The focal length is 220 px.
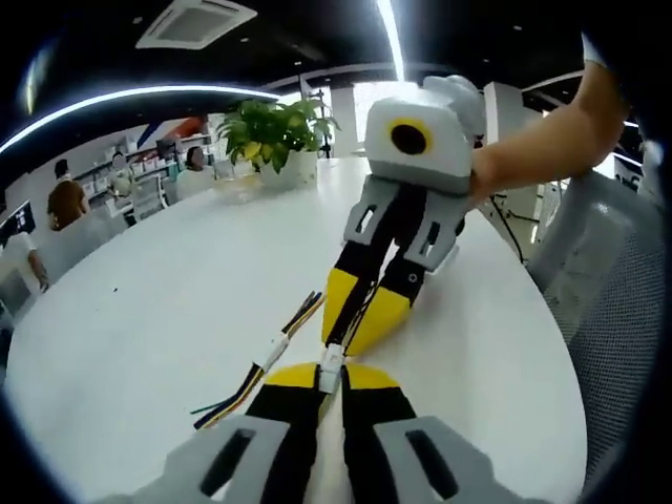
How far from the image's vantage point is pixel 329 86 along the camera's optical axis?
14.447 ft

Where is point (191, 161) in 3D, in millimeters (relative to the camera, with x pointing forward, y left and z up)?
(1596, 1318, 926)

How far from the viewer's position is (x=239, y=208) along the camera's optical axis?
53.7 centimetres

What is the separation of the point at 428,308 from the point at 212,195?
918 mm

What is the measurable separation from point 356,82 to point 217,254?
5.90 m

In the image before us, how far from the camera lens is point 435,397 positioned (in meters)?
0.11

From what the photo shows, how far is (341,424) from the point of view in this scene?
0.10m

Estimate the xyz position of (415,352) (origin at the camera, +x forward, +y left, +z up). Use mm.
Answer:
(144, -59, -66)

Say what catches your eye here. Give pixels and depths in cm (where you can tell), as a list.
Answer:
- loose cable [275, 352]
- white table [137, 315]
- potted plant [275, 135]: 54.1 cm

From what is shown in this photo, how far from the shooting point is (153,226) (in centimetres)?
55.8

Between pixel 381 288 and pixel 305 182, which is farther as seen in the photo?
pixel 305 182

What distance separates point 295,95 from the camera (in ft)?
15.20

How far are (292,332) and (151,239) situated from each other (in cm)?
52.1

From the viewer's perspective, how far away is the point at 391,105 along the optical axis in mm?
109

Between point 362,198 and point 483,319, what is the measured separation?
0.487 feet

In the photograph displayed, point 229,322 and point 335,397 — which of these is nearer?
point 335,397

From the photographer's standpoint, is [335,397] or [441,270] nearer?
[335,397]

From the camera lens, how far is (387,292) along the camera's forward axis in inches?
5.01
